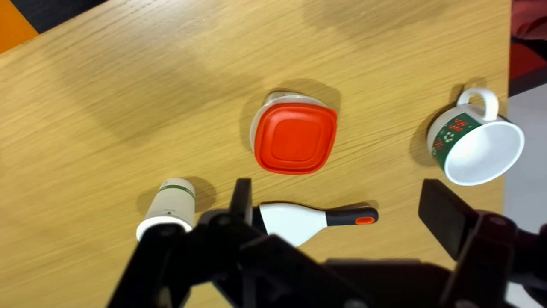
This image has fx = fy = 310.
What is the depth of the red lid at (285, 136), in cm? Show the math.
Real size ~ 11.4 cm
Endpoints: (256, 132), (332, 143)
Apparent size = sqrt((332 - 256)**2 + (143 - 132)**2) = 77 px
Depth = focal length * real size / apparent size = 310 * 11.4 / 77 = 45.9 cm
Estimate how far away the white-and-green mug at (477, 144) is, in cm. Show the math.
Real size ~ 14.0 cm
Endpoints: (451, 108), (500, 175)
Apparent size = sqrt((500 - 451)**2 + (175 - 108)**2) = 83 px
Depth = focal length * real size / apparent size = 310 * 14.0 / 83 = 52.3 cm
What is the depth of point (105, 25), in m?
0.40
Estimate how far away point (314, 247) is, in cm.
74.4
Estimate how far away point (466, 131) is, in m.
0.48
